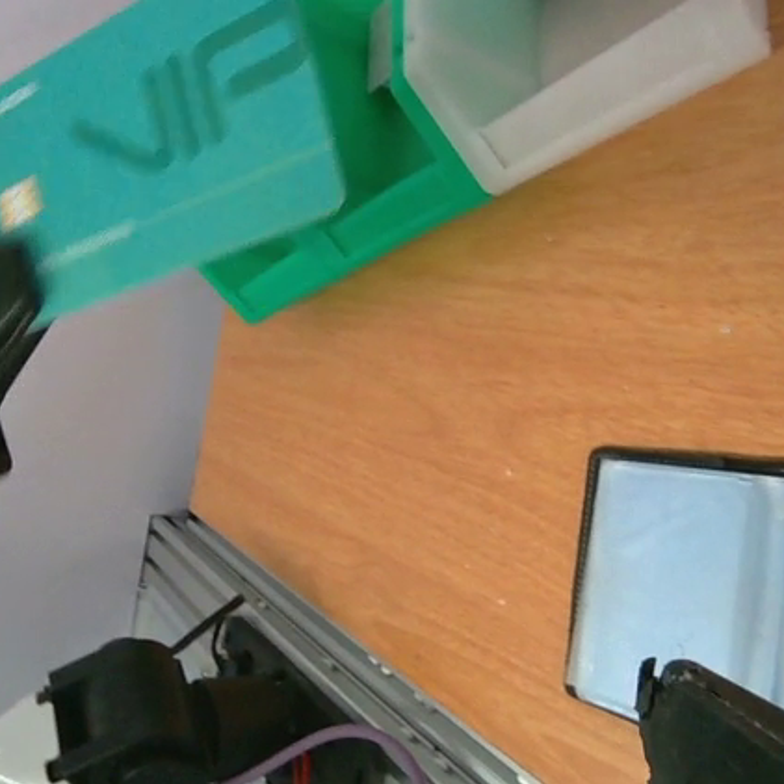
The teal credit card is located 4 inches from the end effector's fingertips.
